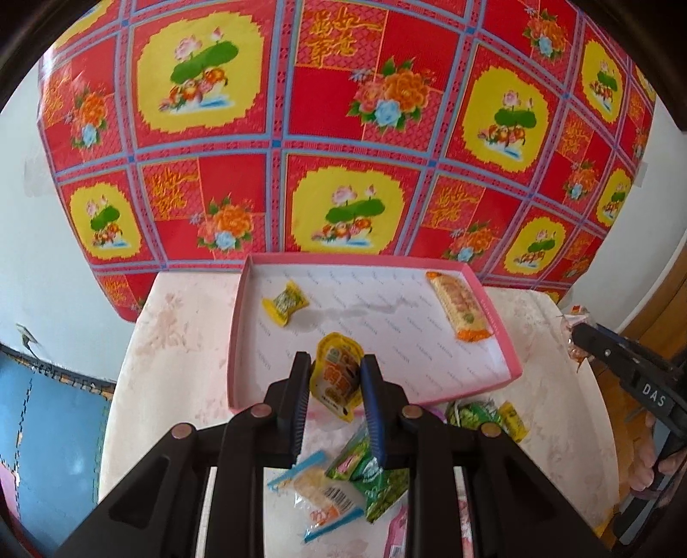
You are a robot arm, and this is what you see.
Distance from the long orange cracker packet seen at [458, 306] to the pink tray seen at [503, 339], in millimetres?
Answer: It comes to 67 mm.
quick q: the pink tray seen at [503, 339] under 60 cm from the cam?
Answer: Yes.
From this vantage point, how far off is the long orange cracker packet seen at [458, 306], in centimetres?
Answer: It's 28.0 cm away.
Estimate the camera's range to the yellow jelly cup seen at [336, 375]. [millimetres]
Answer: The depth is 108 mm.
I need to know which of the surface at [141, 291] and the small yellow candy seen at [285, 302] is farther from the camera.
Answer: The surface at [141, 291], by depth.
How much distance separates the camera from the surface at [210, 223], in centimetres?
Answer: It's about 25.1 cm away.
